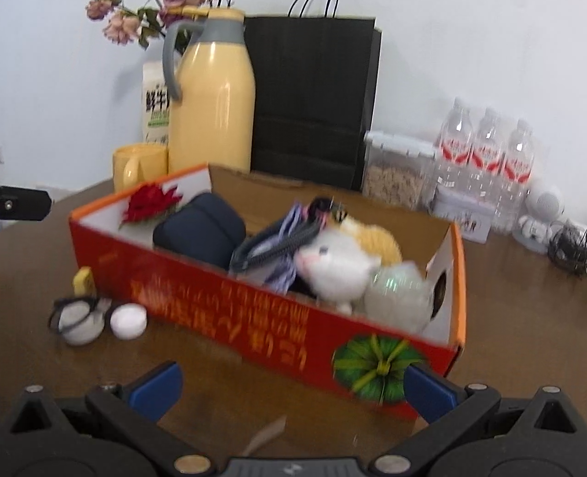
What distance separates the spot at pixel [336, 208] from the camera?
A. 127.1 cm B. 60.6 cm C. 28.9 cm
C
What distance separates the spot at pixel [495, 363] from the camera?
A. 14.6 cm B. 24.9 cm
B
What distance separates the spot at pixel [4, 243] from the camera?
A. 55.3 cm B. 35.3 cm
B
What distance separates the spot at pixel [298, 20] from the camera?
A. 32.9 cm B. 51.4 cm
B
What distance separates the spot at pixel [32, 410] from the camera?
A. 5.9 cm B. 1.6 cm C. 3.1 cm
A
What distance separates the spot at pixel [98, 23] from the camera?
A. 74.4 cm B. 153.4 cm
A
